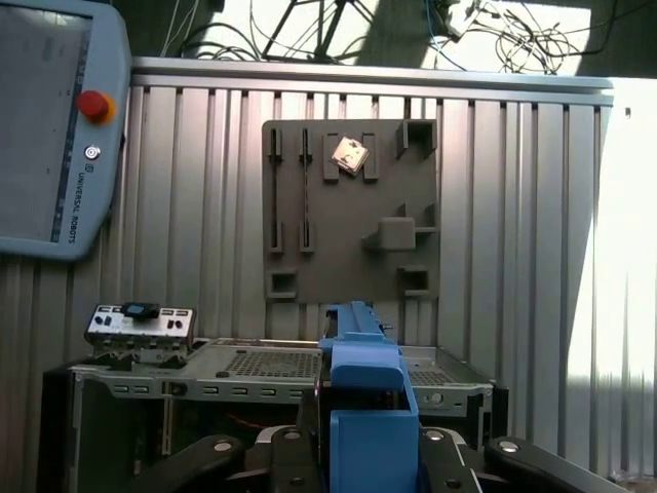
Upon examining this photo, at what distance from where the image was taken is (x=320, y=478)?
0.091 meters

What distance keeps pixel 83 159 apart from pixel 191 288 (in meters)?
0.186

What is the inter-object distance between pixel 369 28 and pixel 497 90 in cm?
101.7

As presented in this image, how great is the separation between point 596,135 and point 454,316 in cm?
29.0

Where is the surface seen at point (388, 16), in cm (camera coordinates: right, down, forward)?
(20.2, -79.0, 135.4)

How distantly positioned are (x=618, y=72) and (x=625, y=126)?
1.154 meters

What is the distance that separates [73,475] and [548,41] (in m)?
1.671

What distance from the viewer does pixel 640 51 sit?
53.95 inches

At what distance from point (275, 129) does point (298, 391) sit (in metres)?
0.294

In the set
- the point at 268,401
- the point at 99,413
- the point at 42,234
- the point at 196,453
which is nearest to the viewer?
the point at 196,453

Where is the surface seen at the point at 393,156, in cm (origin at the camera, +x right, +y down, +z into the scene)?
(7.8, -11.4, 48.5)

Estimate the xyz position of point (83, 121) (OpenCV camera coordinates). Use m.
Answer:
(-0.274, -0.146, 0.450)

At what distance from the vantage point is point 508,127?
49.9 cm

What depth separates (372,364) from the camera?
11.1 centimetres

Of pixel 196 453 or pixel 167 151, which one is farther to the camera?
pixel 167 151

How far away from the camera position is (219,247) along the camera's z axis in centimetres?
48.6

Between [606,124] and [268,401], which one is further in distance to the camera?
[606,124]

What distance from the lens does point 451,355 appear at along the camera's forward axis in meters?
0.433

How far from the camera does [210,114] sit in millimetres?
493

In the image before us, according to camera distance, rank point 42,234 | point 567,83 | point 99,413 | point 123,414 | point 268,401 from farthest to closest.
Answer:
point 567,83
point 42,234
point 123,414
point 99,413
point 268,401

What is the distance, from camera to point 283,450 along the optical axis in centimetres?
10.3

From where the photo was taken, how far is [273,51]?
1344 millimetres

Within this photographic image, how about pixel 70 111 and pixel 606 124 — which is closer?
pixel 70 111
